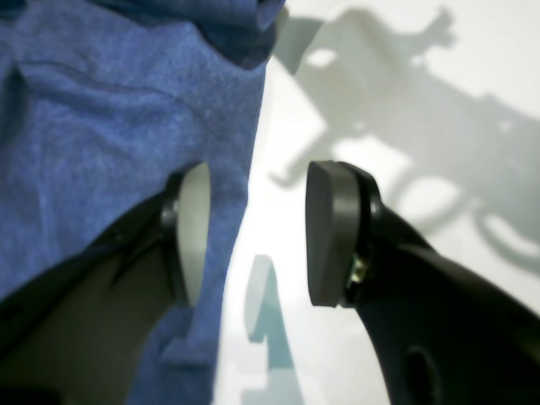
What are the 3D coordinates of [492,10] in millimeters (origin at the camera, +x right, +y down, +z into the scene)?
(185, -160, 278)

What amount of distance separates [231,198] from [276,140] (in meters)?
0.05

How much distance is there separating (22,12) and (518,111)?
37.1cm

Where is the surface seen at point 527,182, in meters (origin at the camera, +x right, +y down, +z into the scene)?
(0.181, -0.014, 0.234)

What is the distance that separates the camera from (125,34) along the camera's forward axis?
23.4 cm

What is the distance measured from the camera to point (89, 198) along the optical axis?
203 millimetres

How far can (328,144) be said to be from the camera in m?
0.23

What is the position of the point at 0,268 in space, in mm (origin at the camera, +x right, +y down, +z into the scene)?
(-156, 38, 193)

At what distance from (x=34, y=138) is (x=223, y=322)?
6.59 inches

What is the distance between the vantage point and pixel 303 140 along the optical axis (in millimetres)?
230

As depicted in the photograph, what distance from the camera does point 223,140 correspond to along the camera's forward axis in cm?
21.9

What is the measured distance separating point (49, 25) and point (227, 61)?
130 millimetres

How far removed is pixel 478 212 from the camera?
0.741 ft

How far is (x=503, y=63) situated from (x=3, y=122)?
361 millimetres

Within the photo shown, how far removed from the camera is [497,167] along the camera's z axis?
0.23 m

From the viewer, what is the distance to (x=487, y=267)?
214 mm

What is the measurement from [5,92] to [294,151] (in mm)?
191

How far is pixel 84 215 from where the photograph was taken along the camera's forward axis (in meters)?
0.20
